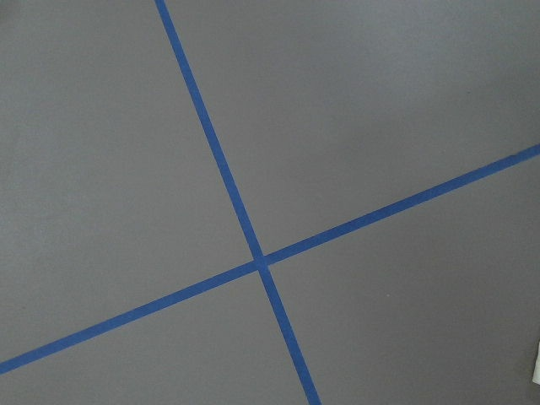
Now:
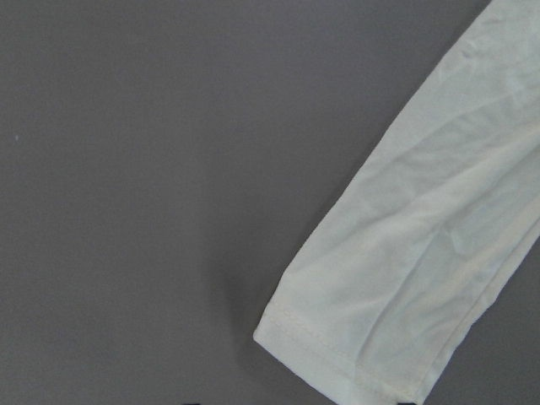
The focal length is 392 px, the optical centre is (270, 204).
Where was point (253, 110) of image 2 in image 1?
[495, 254]
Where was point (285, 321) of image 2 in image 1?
out of view
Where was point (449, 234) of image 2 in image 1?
out of view
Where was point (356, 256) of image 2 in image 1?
out of view
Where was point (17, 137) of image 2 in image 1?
[387, 294]
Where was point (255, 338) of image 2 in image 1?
[533, 381]
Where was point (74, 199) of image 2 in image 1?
[420, 320]
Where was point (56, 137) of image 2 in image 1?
[404, 290]
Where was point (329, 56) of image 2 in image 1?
[528, 212]
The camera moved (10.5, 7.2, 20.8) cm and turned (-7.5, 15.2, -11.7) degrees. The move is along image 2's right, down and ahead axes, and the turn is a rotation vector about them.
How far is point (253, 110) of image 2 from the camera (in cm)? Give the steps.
Match in image 1: (495, 254)
Lens distortion: small
Without the rotation = (495, 254) rotated by (7.5, -15.2, 11.7) degrees = (363, 230)
Disparity in y = 230 - 110 = 120 px
Pixels from centre = 230 - 204 = 26 px
Depth = (focal length * move down - pixels from centre * move ahead) / disparity = (392 * 7.2 - 26 * 20.8) / 120 = (2822.4 - 540.8) / 120 = 2281.6 / 120 = 19.0 cm
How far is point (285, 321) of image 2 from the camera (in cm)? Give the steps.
Match in image 1: out of view, so can't triangulate
Depth by eye ~ 18.7 cm
